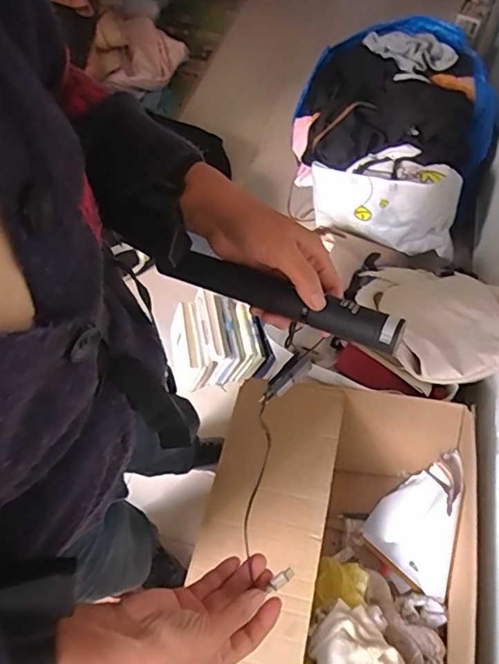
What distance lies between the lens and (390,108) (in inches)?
57.33

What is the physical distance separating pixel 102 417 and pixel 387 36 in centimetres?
158.1

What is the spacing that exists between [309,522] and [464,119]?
1.153 metres

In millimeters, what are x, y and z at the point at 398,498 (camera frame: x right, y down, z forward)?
(351, 391, 1210)

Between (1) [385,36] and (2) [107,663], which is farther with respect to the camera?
(1) [385,36]

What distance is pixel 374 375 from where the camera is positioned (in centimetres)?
122.9

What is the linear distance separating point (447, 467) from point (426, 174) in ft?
2.482

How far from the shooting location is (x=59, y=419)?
311mm

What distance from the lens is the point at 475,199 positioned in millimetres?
1588

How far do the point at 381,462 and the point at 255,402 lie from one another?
13.92 inches

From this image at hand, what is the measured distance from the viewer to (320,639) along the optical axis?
100.0 cm

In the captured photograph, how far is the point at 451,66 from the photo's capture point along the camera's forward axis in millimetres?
1519

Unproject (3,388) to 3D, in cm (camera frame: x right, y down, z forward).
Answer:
(-12.2, 2.8, 25.5)

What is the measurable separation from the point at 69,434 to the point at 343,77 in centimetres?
160.1

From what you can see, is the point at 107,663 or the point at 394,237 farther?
the point at 394,237

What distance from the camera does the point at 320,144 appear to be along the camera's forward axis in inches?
60.12

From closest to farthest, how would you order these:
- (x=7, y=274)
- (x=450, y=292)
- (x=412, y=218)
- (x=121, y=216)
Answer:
(x=7, y=274) → (x=121, y=216) → (x=450, y=292) → (x=412, y=218)

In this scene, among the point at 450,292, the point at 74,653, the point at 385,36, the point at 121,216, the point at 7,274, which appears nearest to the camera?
the point at 7,274

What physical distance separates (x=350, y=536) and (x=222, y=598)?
891 millimetres

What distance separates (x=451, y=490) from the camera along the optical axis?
1.081 m

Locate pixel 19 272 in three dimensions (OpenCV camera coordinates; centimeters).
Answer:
(-12.4, -3.2, 27.7)

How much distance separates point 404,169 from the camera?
1408 millimetres

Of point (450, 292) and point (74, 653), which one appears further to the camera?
point (450, 292)
